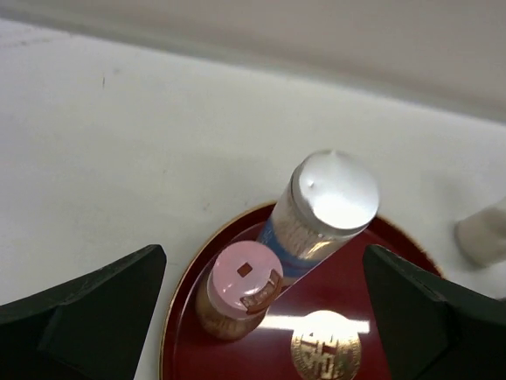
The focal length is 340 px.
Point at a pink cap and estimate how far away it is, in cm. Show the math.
Location: (246, 276)
Edges: (231, 317), (260, 243)
Span in pixels = √((260 - 231)² + (317 - 243)²) = 79 px
Actual span ≈ 5.3 cm
Depth = focal length · actual span / span in pixels = 340 · 5.3 / 79 = 22.8 cm
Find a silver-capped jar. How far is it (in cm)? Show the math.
Location: (329, 201)
Edges: (290, 180), (340, 246)
Span in pixels = √((340 - 290)² + (246 - 180)²) = 83 px
Actual span ≈ 5.5 cm
Depth = focal length · actual span / span in pixels = 340 · 5.5 / 83 = 22.5 cm
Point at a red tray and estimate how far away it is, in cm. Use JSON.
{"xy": [280, 372], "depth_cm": 30.5}
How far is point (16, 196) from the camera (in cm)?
31.2
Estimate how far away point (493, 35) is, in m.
0.425
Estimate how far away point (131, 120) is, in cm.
37.5
